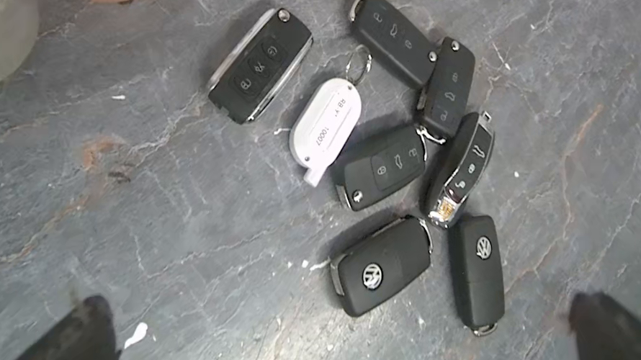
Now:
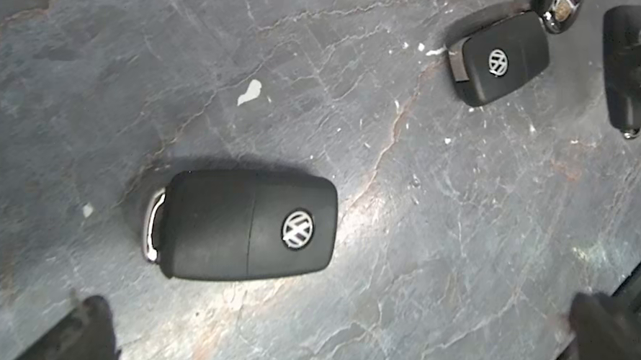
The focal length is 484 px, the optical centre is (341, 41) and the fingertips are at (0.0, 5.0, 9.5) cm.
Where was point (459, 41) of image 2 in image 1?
[339, 256]
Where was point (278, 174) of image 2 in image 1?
out of view
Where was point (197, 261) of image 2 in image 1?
out of view
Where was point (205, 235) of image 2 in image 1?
out of view
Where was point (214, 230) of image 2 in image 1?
out of view
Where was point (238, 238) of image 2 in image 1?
out of view
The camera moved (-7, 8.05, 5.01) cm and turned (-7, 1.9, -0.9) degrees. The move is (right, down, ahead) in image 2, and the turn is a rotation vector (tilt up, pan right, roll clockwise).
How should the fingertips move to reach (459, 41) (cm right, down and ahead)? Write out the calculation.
In image 1: (339, 256)
Lens distortion: small, but non-square pixels can throw off triangulation
Estimated depth ~ 23.6 cm
Right of the camera = (x - centre x) * depth / focal length = (459 - 341) * 23.6 / 484 = 5.8 cm
Down from the camera = (y - centre y) * depth / focal length = (41 - 41) * 23.6 / 484 = 0.0 cm
From the fingertips = (right, down, depth) - fingertips = (5.8, 0.0, 23.6) - (0.0, 5.0, 9.5) = (5.8, -5.0, 14.1) cm
Between the fingers? no
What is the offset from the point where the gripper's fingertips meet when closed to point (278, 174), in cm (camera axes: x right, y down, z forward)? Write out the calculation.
In image 1: out of view, so can't triangulate
Estimated depth ~ 17.6 cm
Right of the camera ~ -2.3 cm
Down from the camera ~ 4.5 cm
From the fingertips = (right, down, depth) - fingertips = (-2.3, 4.5, 17.6) - (0.0, 5.0, 9.5) = (-2.3, -0.5, 8.1) cm
Between the fingers? no
